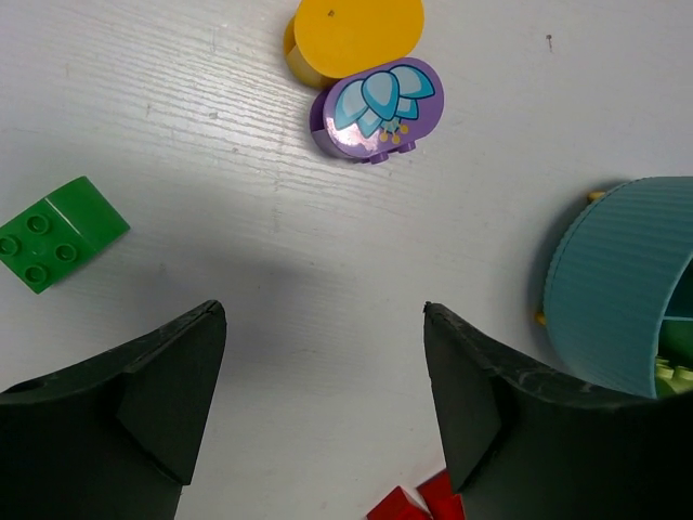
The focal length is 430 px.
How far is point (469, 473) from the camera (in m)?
0.097
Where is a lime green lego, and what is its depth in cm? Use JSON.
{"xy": [49, 241], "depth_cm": 18.8}
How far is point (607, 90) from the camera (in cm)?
27.2
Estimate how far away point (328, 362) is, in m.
0.262
